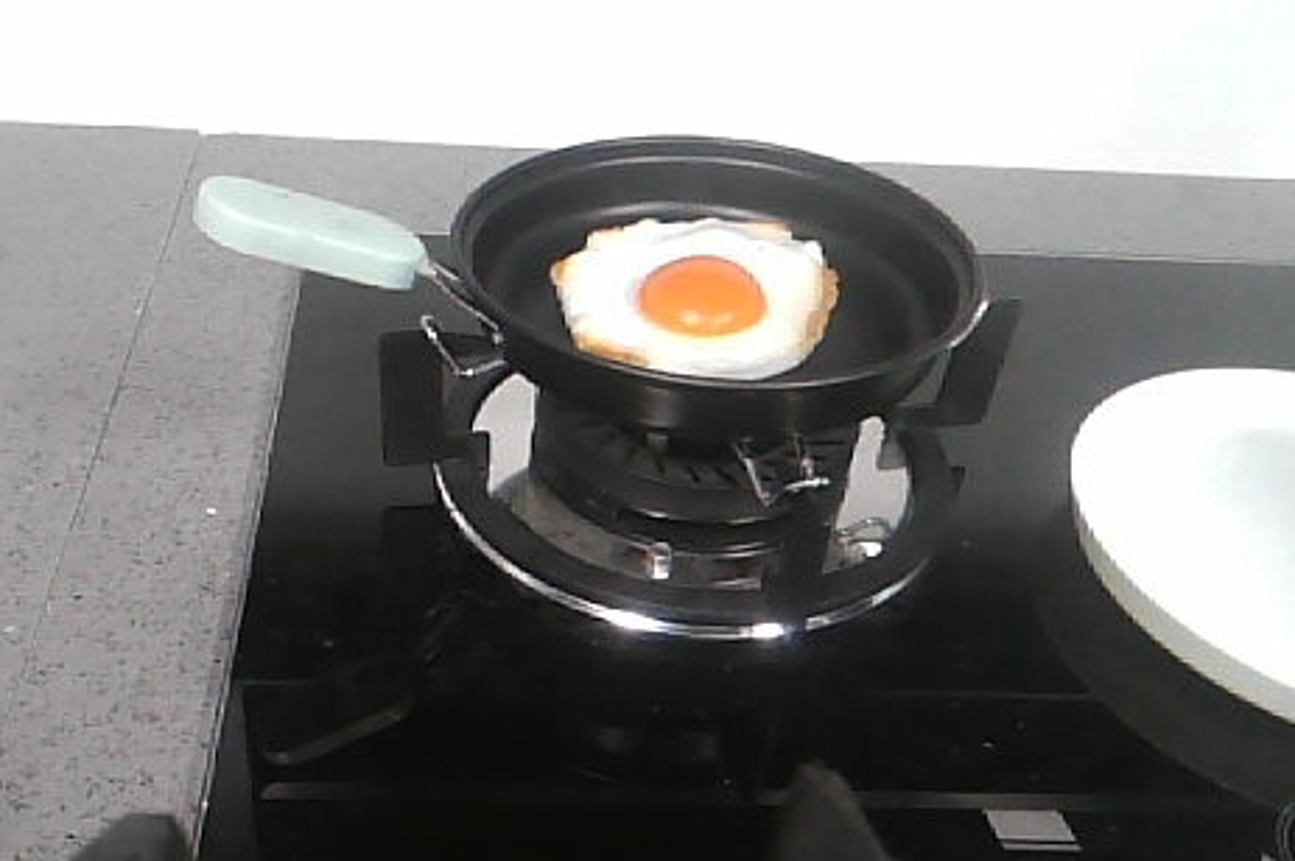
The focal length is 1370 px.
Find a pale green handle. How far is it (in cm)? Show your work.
Pixel: (272, 222)
Edges: (195, 201), (430, 266)
Size in pixels = √((430 − 195)² + (266 − 201)²) = 244 px
Actual size ≈ 6.7 cm
Distance from the camera = focal length × actual size ÷ size in pixels = 1370 × 6.7 ÷ 244 = 37.6 cm
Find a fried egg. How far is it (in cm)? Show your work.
Pixel: (714, 297)
Edges: (560, 299), (834, 299)
Size in pixels = 834 − 560 = 274 px
Actual size ≈ 8.8 cm
Distance from the camera = focal length × actual size ÷ size in pixels = 1370 × 8.8 ÷ 274 = 44.0 cm
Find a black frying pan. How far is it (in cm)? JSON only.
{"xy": [913, 283], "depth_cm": 45.2}
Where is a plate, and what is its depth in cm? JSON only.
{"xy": [1234, 493], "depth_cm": 48.9}
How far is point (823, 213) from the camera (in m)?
0.482
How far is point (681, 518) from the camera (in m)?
0.433
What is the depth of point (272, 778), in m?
0.378
